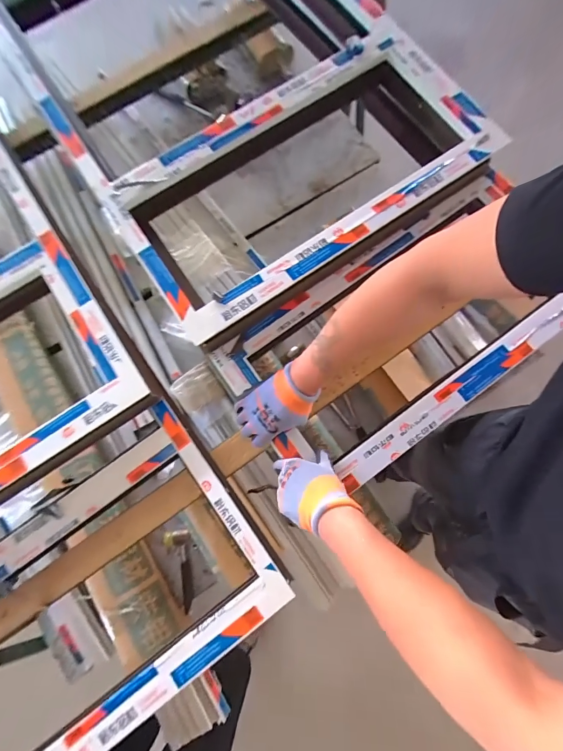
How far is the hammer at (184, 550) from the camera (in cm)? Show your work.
Opposite edges: (171, 531), (188, 614)
Real span across the view: about 18.7 cm
Span in the image = sqrt((188 - 171)^2 + (614 - 531)^2) = 85 px
Focal length: about 340 px
Depth = focal length * real span / span in the image = 340 * 18.7 / 85 = 74.8 cm
